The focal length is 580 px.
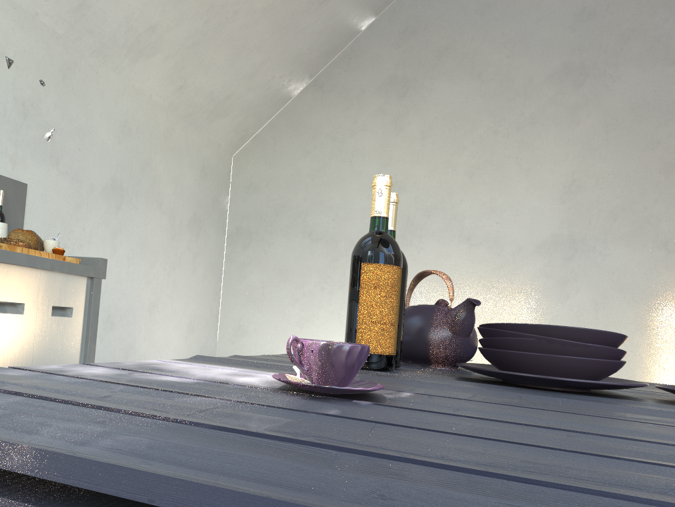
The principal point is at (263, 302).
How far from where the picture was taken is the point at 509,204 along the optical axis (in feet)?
14.5

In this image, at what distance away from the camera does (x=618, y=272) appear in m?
4.11

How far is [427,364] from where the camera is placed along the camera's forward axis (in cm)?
130

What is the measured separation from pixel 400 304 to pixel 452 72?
13.7 feet

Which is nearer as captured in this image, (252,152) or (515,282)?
(515,282)

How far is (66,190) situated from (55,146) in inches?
9.9

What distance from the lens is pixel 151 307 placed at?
4232 mm

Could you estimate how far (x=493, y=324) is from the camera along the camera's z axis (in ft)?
3.15

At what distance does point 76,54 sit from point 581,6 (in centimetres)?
368

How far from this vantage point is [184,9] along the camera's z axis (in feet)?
11.8

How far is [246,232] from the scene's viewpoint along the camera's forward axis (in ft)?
17.1

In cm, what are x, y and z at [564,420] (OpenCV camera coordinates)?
(28, 11, 54)

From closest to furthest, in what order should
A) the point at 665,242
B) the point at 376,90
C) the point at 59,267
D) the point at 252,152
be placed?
the point at 59,267 → the point at 665,242 → the point at 376,90 → the point at 252,152

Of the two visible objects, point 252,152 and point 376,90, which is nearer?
point 376,90

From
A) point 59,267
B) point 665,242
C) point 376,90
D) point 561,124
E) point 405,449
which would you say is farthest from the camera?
point 376,90

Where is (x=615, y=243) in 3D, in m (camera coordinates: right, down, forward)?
(2.50, -0.43, 4.13)

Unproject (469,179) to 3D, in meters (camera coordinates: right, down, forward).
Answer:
(1.61, -0.97, 4.53)

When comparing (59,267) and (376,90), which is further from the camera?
(376,90)

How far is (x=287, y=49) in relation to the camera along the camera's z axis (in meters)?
4.53

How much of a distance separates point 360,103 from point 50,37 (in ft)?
8.69

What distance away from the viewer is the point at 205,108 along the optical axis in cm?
452

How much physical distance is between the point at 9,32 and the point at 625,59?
4.12m

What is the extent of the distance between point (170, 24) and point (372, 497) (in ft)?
12.8
